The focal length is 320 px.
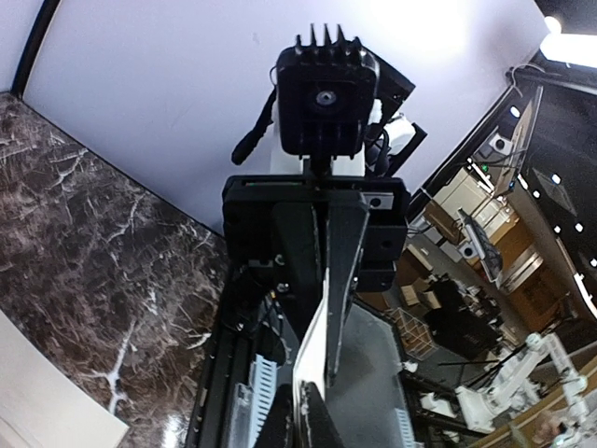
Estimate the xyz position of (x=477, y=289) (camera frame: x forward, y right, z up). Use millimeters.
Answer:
(3616, 2416, -834)

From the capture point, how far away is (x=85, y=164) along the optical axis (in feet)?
1.853

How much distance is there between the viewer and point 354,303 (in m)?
0.875

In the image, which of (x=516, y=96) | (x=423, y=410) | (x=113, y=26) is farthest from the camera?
(x=423, y=410)

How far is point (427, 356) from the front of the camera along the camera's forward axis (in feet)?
8.678

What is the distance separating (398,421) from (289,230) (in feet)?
2.167

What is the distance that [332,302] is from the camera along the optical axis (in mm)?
126

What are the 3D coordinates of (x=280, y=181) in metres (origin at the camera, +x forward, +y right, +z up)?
(0.176, -0.006, 0.024)

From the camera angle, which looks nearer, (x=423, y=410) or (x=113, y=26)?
(x=113, y=26)

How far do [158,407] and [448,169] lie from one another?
2.408 feet

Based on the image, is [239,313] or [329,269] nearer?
[329,269]

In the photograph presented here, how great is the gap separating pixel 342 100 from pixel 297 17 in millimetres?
561

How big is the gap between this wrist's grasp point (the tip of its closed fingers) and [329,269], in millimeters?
57

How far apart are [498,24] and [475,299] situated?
3.550 meters

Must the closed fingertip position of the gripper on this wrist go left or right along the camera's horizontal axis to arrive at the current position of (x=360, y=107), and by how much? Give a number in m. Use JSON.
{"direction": "right", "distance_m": 0.027}

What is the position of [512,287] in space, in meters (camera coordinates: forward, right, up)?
(4.204, 3.542, -0.983)

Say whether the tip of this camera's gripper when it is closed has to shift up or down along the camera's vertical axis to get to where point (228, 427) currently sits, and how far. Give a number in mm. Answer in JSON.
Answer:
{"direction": "down", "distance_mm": 219}

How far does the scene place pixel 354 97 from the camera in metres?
0.122

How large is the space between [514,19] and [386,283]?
29.80 inches

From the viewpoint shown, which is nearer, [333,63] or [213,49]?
[333,63]

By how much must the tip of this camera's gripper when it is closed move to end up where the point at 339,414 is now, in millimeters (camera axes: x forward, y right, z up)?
(418, 86, -291)

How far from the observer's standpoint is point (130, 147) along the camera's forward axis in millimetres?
675

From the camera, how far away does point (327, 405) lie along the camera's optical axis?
513 mm

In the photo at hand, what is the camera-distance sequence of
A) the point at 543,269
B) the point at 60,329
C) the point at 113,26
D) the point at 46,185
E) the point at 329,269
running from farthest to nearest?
the point at 543,269 > the point at 113,26 > the point at 46,185 > the point at 60,329 > the point at 329,269

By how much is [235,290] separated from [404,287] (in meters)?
3.299

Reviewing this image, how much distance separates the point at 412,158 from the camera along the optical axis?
68.6 cm

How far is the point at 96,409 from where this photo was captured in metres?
0.275
